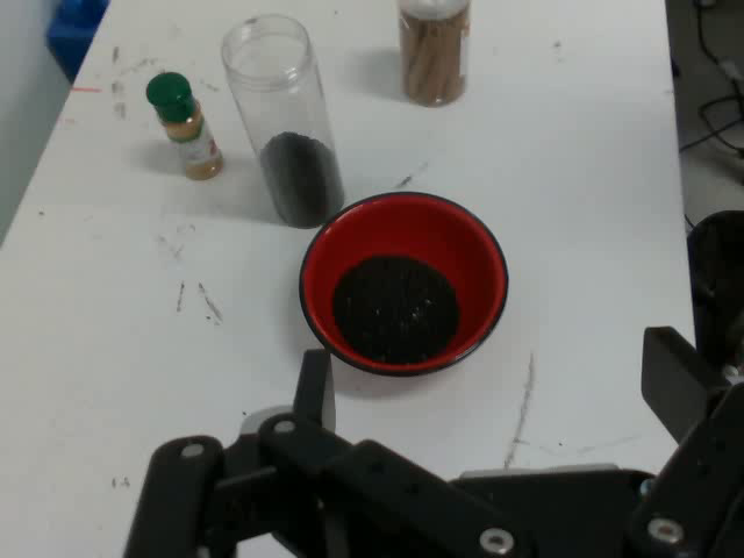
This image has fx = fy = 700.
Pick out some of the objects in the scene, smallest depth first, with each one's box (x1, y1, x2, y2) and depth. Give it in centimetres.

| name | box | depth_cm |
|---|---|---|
| clear plastic jar | [222, 15, 344, 228] | 49.3 |
| red bowl | [300, 192, 508, 377] | 56.2 |
| spice bottle green cap | [146, 72, 196, 123] | 57.1 |
| jar of cinnamon sticks | [399, 0, 471, 106] | 59.9 |
| blue plastic object | [46, 0, 109, 81] | 89.6 |

